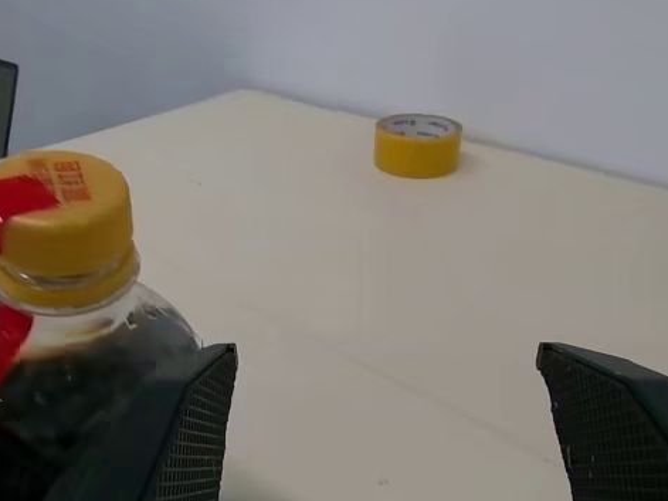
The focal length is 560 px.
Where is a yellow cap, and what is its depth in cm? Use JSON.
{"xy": [56, 216], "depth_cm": 12.0}
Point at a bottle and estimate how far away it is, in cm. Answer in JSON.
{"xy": [74, 335], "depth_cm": 13.9}
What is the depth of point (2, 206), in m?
0.118
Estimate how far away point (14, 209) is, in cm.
11.8
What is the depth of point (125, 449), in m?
0.067
